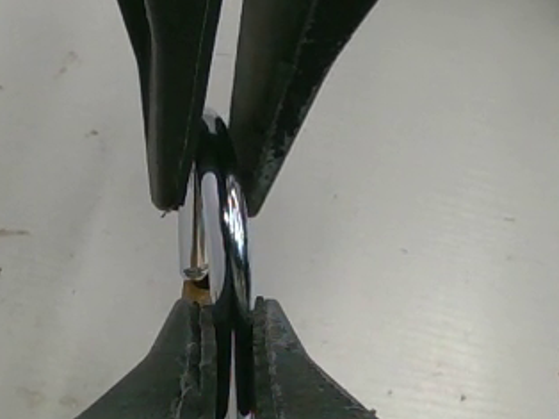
Question: What's the depth to the point at (25, 134)?
A: 99 centimeters
B: 54 centimeters
C: 30 centimeters
D: 16 centimeters
Answer: C

Question: From where the camera sits, does the point at (226, 332) lie nearer than the point at (95, 234)?
A: Yes
B: No
Answer: A

Question: Is the point at (504, 34) at a shallower depth than the point at (56, 353)?
A: No
B: Yes
Answer: A

Question: Tell me the distance between the camera and the point at (143, 245).
A: 12 centimeters
B: 28 centimeters
C: 18 centimeters
Answer: B

